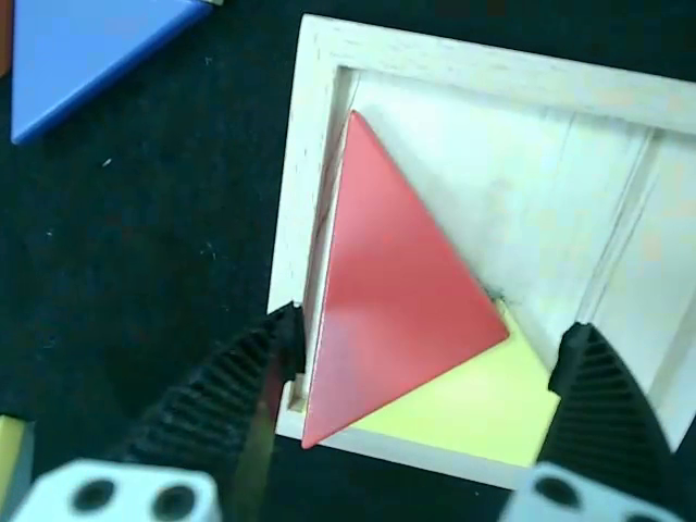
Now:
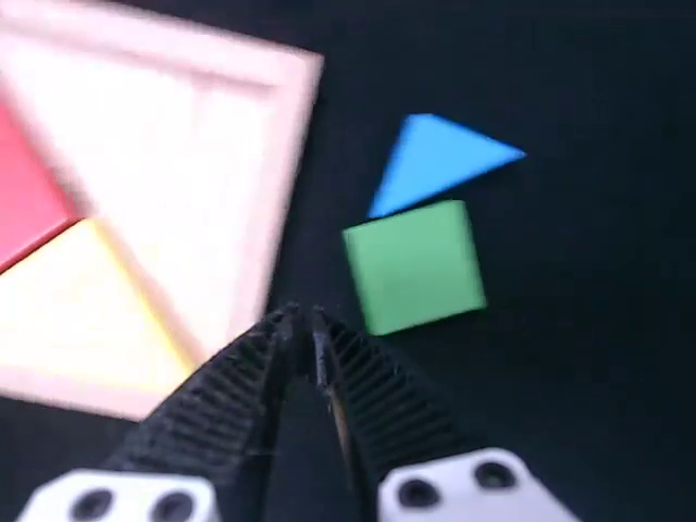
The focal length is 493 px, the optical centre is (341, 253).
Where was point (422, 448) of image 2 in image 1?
on the gripper
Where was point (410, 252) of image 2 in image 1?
out of view
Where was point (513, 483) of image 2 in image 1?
on the gripper
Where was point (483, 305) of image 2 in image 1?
out of view
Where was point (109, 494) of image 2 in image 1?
on the gripper
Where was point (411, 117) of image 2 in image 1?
out of view
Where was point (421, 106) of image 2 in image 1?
out of view
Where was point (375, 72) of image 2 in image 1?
out of view
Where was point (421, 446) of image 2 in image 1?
on the gripper
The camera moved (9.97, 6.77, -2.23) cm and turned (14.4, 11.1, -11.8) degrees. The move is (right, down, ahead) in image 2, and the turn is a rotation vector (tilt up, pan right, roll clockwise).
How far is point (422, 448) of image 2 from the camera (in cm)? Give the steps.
Match in image 1: it moves with the camera, so can't triangulate
Estimated depth ≈ 8.4 cm
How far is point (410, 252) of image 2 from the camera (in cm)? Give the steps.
Match in image 1: out of view, so can't triangulate
Estimated depth ≈ 15.8 cm
